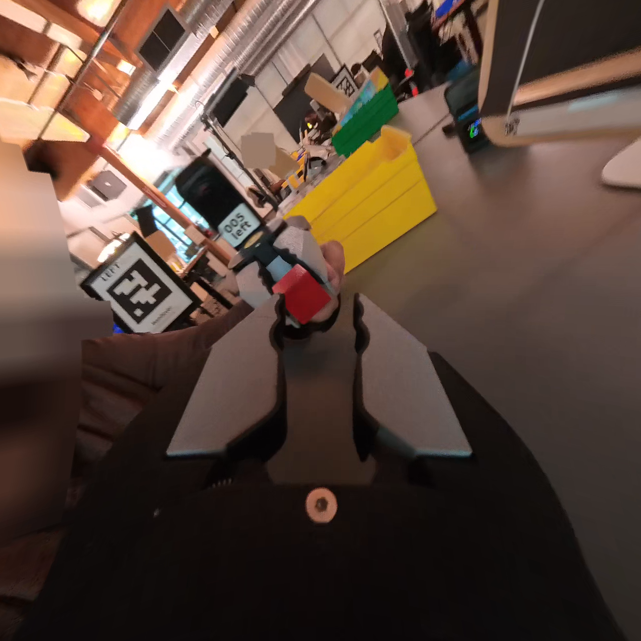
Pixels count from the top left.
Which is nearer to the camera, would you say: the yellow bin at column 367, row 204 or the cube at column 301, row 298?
the cube
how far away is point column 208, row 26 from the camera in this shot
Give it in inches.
approximately 135.9 inches
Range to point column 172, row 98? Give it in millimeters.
approximately 4922 millimeters
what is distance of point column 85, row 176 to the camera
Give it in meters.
approximately 4.469 meters
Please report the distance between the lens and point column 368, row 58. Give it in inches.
approximately 136.9 inches
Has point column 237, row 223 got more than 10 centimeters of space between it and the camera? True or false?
true
